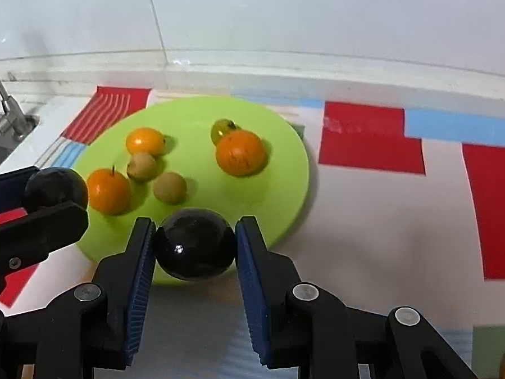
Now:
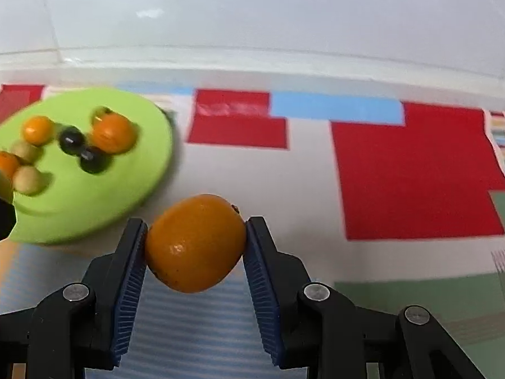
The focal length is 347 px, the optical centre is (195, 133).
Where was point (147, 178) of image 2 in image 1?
[281, 204]
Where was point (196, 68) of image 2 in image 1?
[324, 78]
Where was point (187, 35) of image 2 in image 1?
[315, 41]
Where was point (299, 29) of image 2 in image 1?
[435, 40]
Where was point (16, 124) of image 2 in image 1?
[119, 134]
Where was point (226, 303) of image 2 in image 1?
hidden
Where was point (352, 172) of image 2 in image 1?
[486, 202]
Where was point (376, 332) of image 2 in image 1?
on the gripper
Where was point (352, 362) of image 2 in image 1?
on the gripper
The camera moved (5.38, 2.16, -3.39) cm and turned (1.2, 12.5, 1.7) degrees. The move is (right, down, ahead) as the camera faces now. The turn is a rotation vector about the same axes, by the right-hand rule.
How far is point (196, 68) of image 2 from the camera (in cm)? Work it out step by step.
In image 1: (324, 78)
Lens distortion: too large to triangulate
Depth by eye: about 38.2 cm
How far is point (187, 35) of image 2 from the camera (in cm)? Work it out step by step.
In image 1: (315, 41)
Lens distortion: too large to triangulate
Depth by eye: about 37.5 cm
